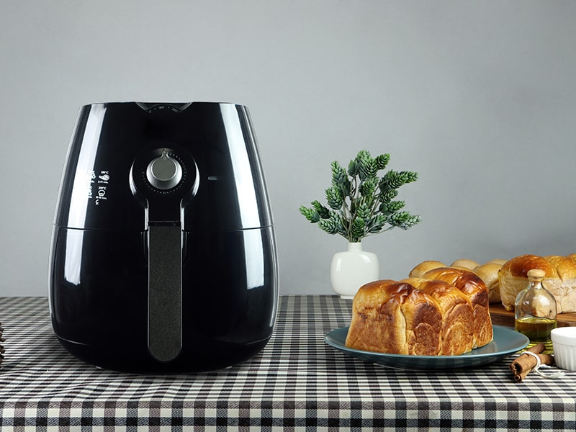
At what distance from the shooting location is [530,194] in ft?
7.71

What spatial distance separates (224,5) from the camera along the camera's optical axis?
229 cm

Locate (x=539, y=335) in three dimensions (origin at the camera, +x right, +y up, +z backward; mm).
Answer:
(309, -146, -773)

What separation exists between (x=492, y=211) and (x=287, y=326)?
1644 millimetres

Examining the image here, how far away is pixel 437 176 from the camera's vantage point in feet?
7.68

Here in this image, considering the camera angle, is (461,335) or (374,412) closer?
(374,412)

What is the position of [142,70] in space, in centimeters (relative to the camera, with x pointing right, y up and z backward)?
(-54, 54, -233)

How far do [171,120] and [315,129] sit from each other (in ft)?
5.68

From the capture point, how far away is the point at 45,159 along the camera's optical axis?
238 cm

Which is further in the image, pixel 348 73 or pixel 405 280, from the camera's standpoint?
pixel 348 73

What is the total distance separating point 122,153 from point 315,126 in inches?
68.9

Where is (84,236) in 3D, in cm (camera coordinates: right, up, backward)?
(-20, -2, -63)

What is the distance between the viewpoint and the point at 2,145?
238 centimetres

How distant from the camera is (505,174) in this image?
234 cm

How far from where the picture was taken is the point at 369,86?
7.57 ft

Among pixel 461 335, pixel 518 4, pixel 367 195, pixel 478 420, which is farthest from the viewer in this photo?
pixel 518 4

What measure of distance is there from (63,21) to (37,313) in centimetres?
163

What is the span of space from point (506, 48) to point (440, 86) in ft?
0.89

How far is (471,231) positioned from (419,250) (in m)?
0.21

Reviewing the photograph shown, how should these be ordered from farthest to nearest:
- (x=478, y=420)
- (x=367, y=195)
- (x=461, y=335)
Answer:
1. (x=367, y=195)
2. (x=461, y=335)
3. (x=478, y=420)

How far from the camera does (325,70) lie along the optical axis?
2.30m

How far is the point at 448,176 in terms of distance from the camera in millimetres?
2342

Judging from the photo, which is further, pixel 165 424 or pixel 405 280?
pixel 405 280
